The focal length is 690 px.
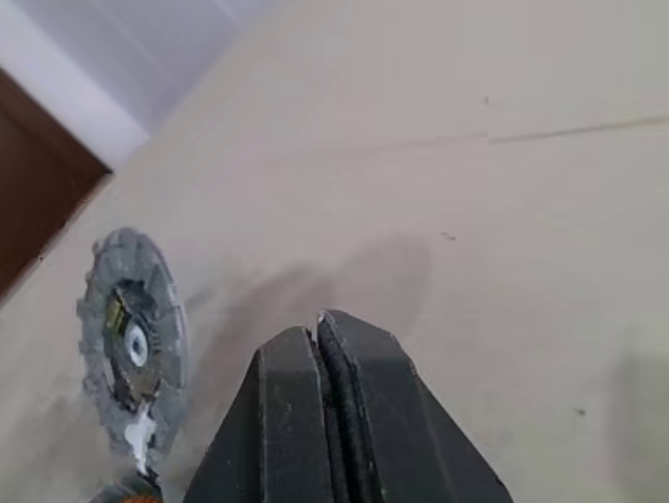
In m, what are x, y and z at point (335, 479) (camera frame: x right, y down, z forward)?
(0.000, 0.022, 0.067)

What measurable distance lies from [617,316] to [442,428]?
0.135 meters

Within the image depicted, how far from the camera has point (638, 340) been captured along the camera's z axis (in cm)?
18.1

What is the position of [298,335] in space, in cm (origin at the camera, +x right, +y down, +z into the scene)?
(-0.5, 1.1, 9.2)

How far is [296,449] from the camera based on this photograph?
0.220 feet

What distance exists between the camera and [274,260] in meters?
0.349

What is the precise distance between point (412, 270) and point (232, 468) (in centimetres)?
20.7

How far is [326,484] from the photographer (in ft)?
0.210

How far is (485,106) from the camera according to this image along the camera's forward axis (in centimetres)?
31.6

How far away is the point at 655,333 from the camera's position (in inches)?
7.07

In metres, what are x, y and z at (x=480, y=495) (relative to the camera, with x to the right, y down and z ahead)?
(0.014, 0.023, 0.067)

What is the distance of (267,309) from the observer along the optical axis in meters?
0.317

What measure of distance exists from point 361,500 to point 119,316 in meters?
0.187

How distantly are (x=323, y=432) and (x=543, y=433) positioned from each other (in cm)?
12.3

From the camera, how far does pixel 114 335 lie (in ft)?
0.772

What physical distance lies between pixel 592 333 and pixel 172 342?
124mm

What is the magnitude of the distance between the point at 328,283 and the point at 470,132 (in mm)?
90

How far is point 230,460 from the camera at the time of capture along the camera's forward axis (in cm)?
6.9
